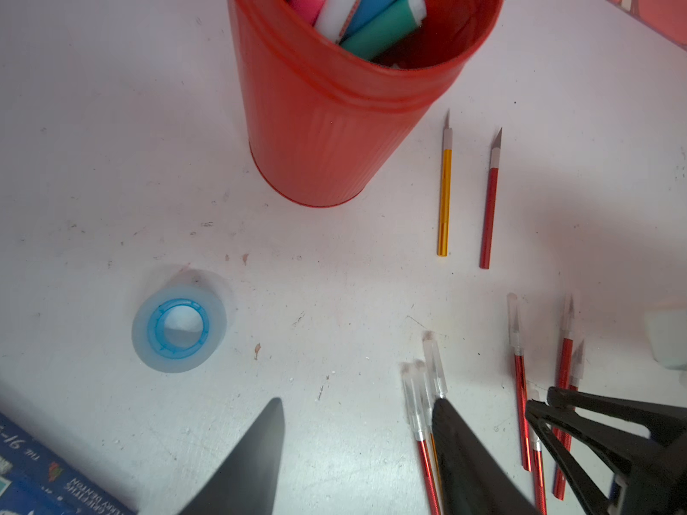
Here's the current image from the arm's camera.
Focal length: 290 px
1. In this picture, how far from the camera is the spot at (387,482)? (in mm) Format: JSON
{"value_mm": 222}
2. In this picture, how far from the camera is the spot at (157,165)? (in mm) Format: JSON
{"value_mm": 208}
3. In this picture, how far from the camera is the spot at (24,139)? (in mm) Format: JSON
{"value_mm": 192}
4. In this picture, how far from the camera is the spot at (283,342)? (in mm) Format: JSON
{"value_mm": 215}
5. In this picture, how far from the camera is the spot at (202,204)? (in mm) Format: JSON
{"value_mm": 212}
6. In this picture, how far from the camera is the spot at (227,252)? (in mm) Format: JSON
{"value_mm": 213}
